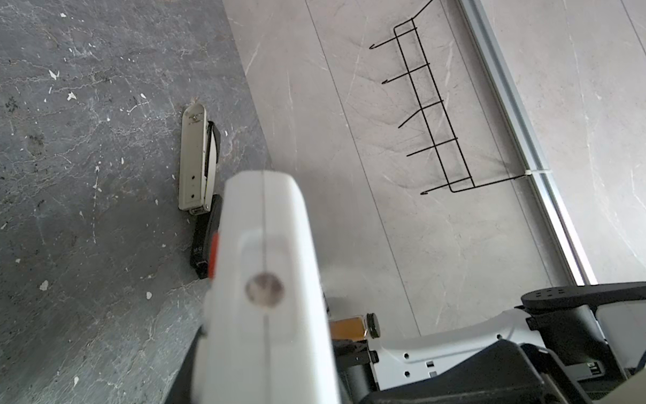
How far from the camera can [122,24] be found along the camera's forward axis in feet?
1.329

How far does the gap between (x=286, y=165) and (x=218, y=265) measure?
0.795 metres

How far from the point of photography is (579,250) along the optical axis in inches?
29.21

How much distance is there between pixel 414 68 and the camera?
764mm

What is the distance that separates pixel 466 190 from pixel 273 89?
1.506 ft

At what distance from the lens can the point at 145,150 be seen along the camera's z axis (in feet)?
1.309

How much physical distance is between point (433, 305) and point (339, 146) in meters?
0.360

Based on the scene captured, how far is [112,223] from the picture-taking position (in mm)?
330

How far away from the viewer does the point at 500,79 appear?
71.9 centimetres

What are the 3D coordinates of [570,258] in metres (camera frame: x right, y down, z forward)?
(0.422, 0.082, 0.745)

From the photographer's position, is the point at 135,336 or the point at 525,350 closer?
the point at 525,350

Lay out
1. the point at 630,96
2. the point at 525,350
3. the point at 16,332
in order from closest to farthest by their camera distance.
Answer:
the point at 525,350 < the point at 16,332 < the point at 630,96

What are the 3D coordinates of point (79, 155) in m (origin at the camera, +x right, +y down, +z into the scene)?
(-0.232, -0.040, 0.305)

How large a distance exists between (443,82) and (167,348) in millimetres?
669

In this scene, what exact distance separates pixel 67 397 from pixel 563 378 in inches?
12.06

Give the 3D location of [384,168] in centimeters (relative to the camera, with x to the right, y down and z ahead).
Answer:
(12.5, -7.4, 81.0)

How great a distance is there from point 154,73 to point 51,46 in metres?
0.161

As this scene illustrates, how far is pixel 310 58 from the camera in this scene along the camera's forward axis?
0.807m

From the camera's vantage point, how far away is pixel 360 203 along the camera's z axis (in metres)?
0.833

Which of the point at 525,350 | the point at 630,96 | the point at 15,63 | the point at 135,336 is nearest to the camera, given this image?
the point at 525,350

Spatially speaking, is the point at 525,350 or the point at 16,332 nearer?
the point at 525,350

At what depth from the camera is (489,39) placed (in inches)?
27.99

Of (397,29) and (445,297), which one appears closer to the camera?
(397,29)
